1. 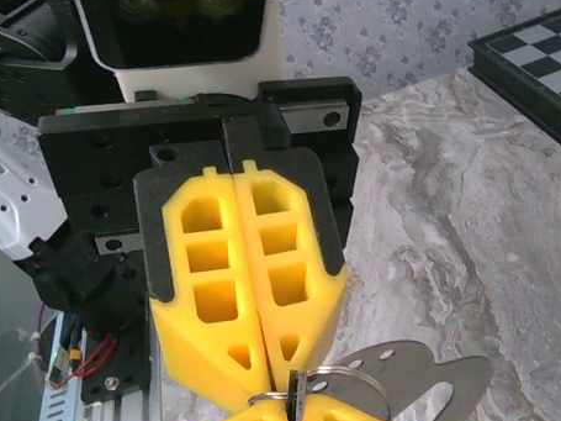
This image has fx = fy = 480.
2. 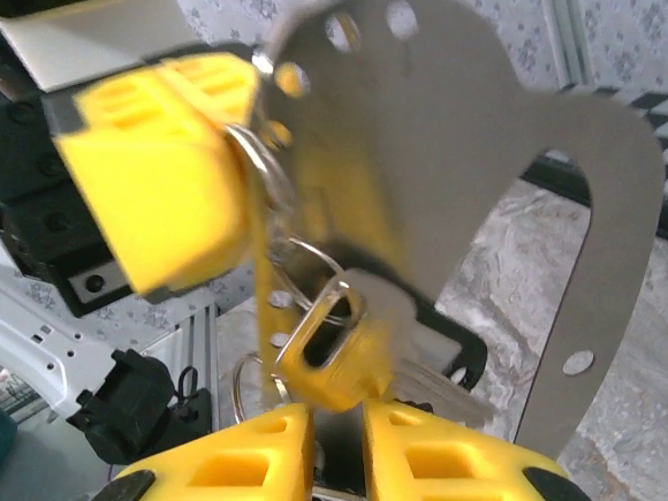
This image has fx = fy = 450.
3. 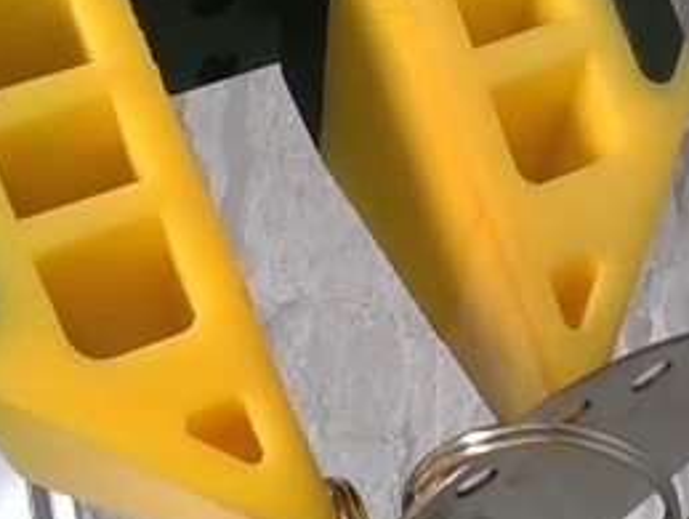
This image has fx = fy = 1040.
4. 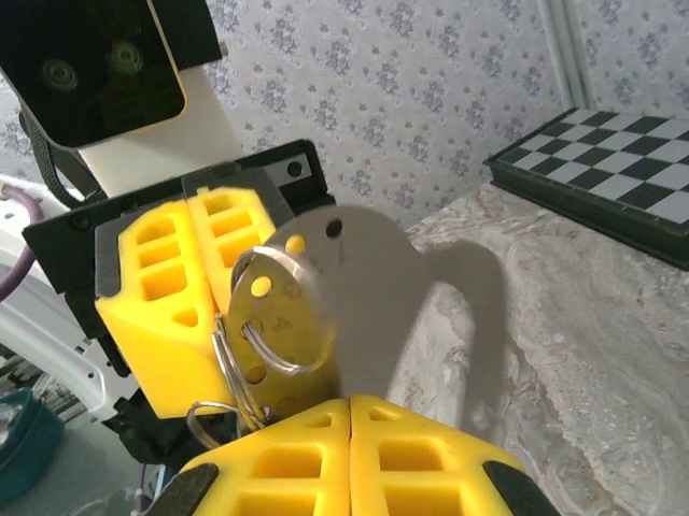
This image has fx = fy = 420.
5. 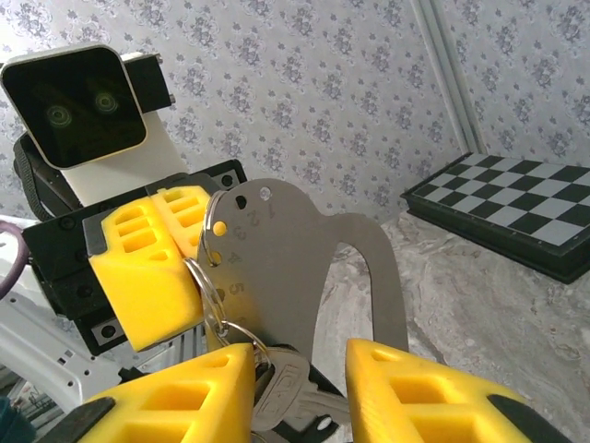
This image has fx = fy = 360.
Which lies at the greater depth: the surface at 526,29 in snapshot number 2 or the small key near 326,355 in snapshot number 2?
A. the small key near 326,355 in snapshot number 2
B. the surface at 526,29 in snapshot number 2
B
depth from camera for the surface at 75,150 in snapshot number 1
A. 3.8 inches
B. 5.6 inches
B
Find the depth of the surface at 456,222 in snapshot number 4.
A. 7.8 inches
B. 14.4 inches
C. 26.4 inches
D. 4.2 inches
C
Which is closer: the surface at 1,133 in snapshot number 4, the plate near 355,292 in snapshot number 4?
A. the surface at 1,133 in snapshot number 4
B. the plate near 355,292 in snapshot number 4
B
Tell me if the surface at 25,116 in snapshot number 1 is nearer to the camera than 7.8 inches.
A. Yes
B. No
B
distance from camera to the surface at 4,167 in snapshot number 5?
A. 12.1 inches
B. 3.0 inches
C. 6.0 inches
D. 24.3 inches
D
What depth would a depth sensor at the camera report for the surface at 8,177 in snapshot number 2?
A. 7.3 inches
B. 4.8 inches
B
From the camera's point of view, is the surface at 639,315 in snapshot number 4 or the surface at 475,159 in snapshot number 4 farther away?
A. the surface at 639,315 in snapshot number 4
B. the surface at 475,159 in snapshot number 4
B
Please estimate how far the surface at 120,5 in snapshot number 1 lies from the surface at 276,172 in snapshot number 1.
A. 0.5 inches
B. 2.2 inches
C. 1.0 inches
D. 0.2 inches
B
